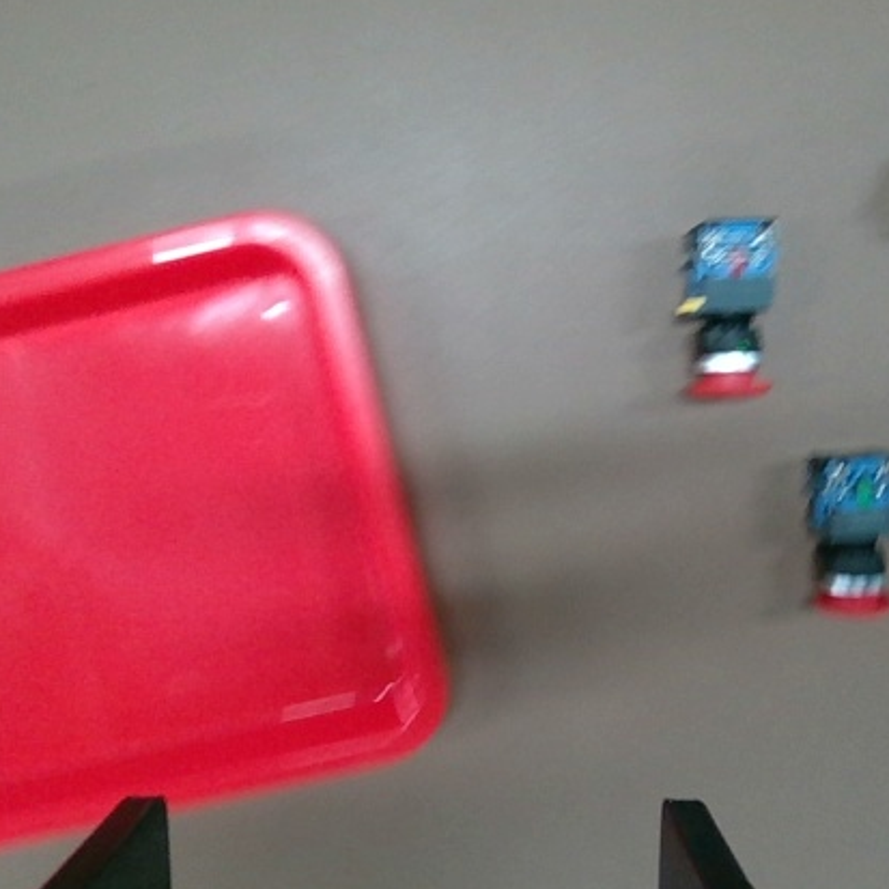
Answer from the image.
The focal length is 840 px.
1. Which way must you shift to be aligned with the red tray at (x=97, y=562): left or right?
left
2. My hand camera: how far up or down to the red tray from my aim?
up: 1.1 cm
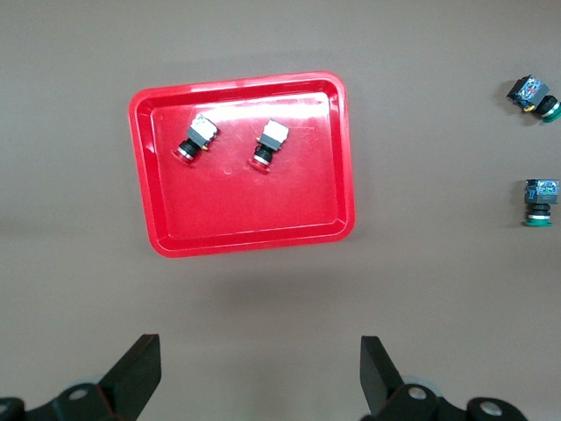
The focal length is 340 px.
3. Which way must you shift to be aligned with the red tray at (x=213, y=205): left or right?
left
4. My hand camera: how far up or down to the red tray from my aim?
up: 4.1 cm
